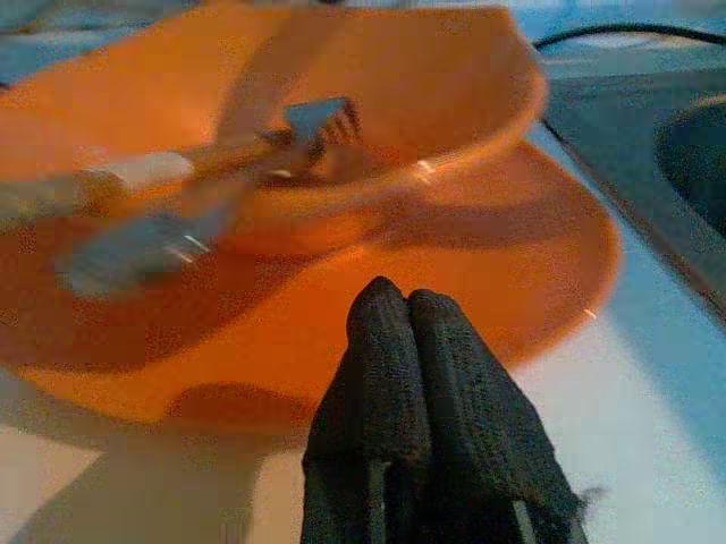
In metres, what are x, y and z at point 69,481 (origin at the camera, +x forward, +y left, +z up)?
(0.123, 0.080, -0.055)

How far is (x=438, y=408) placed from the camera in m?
0.062

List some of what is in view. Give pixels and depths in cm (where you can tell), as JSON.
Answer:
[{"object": "fork", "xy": [312, 119], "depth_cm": 16.4}, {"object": "orange bowl", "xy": [432, 102]}, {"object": "orange plate", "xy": [511, 283], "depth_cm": 15.5}]

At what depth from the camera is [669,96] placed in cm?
28.4

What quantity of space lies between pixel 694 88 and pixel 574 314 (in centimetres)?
25.2

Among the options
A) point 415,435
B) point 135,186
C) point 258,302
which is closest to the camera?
point 415,435

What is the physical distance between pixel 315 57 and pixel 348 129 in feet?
0.187

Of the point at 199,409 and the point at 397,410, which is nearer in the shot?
the point at 397,410

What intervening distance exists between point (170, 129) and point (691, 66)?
0.342 m

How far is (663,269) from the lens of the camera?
6.70 inches

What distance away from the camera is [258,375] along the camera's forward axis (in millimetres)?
134

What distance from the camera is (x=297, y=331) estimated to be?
0.148 metres

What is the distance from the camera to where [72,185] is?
99 mm

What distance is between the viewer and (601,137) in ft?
0.806

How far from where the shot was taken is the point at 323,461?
0.060m

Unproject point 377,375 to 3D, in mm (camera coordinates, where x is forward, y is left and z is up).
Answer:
(65, -1, -14)

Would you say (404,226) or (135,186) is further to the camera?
(404,226)
